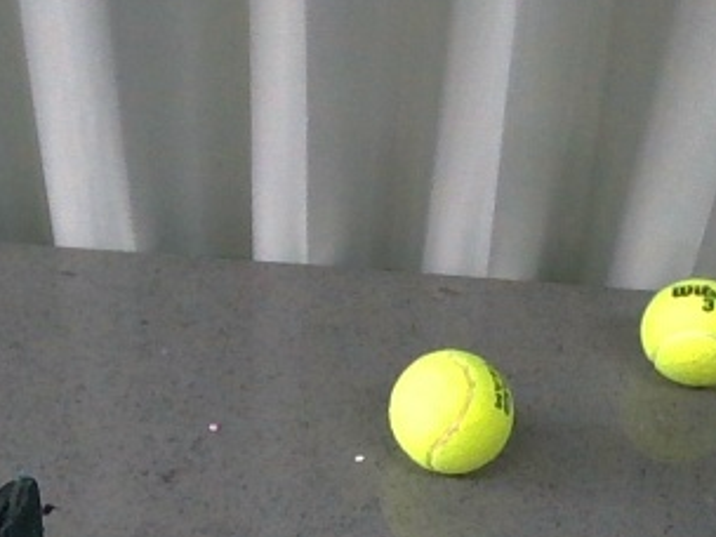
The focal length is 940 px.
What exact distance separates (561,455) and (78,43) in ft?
1.358

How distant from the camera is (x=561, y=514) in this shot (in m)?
0.496

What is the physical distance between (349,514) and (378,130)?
0.303 metres

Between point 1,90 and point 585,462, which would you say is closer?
point 585,462

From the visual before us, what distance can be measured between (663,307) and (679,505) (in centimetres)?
14.5

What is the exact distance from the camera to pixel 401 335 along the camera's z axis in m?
0.646

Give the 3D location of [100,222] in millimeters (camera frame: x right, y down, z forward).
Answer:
(-197, -35, 717)

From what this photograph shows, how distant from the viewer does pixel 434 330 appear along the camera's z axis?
0.652 metres

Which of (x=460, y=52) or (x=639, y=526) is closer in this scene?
(x=639, y=526)

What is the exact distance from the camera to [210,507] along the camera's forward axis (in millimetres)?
480

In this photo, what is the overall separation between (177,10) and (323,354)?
257 millimetres

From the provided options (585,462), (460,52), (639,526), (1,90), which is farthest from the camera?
(1,90)

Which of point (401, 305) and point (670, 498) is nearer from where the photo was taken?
point (670, 498)

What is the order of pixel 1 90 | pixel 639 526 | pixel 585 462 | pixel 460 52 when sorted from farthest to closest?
pixel 1 90 → pixel 460 52 → pixel 585 462 → pixel 639 526

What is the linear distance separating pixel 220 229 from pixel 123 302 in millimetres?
114

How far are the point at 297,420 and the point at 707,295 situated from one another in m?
0.270

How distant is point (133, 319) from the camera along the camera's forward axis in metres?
0.641

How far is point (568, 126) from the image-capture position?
670mm

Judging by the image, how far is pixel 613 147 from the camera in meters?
0.687

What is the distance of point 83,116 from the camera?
2.195ft

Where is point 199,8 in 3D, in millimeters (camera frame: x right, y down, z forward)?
(-109, -177, 651)

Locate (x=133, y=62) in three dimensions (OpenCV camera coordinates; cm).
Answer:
(-15.6, -14.2, 65.7)

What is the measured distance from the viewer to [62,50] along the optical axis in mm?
645
